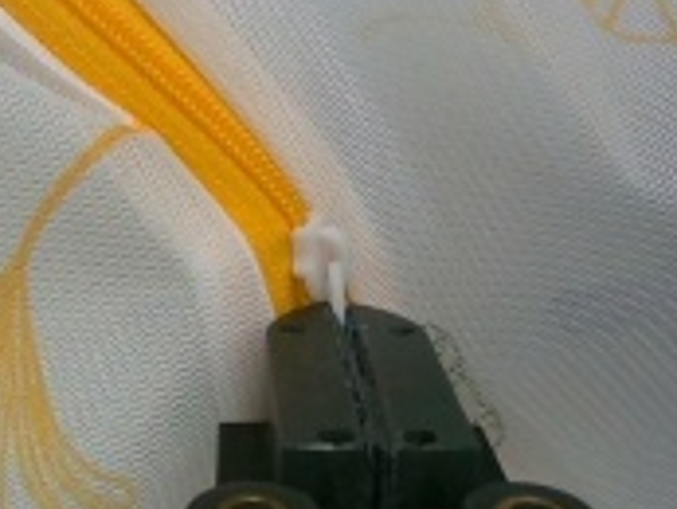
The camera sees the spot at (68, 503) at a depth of eleven centimetres.
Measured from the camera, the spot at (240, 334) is twelve centimetres away.
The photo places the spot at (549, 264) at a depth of sixteen centimetres.
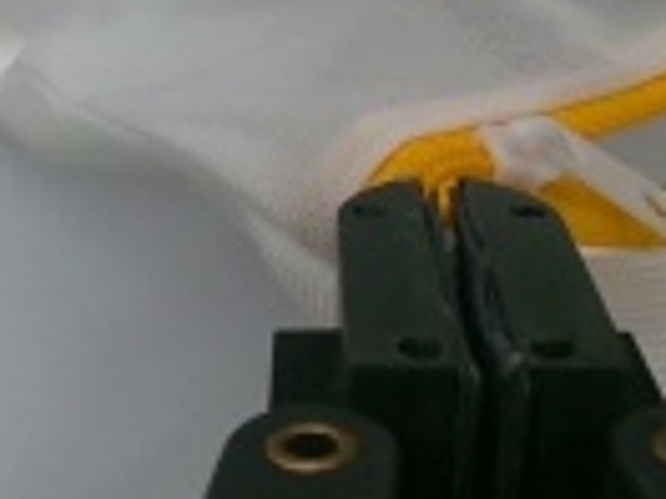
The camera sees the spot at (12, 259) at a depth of twenty-three centimetres.
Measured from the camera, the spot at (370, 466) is seven centimetres away.
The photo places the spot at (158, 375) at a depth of twenty-one centimetres.
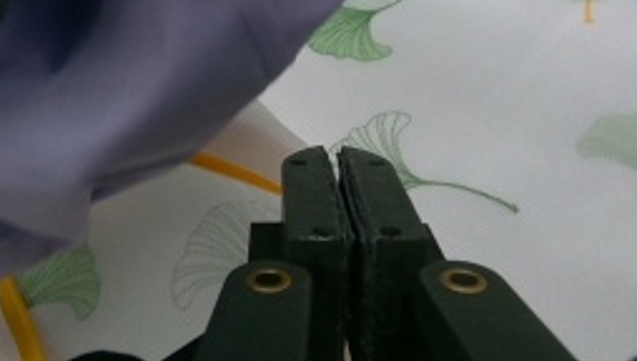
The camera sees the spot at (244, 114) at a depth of nineteen centimetres.
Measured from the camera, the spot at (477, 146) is seventeen centimetres away.
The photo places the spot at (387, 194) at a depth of nine centimetres.
